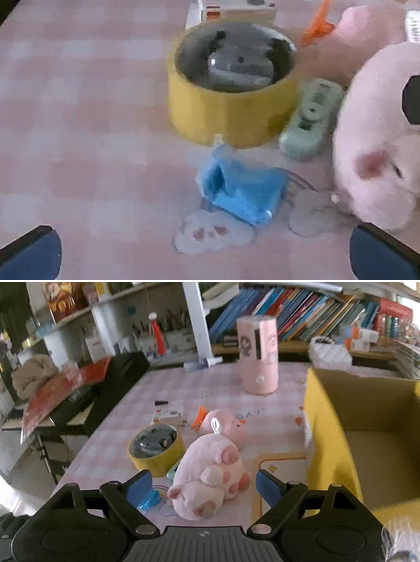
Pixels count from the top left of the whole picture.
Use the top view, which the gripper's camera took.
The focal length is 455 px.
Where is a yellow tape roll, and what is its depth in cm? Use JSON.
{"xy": [231, 84], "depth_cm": 26.7}
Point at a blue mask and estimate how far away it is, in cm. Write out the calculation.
Location: (244, 189)
Opposite edges: (206, 166), (278, 203)
Apparent size = sqrt((278 - 206)^2 + (203 - 166)^2) = 81 px
Real size: about 4.2 cm
Depth = focal length * real size / apparent size = 455 * 4.2 / 81 = 23.6 cm
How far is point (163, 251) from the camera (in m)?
0.23
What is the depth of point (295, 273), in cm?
21.8
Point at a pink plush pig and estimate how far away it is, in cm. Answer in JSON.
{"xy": [387, 143], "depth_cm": 21.5}
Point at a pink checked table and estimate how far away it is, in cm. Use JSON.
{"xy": [60, 77], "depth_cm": 32.5}
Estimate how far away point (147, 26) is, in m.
0.38
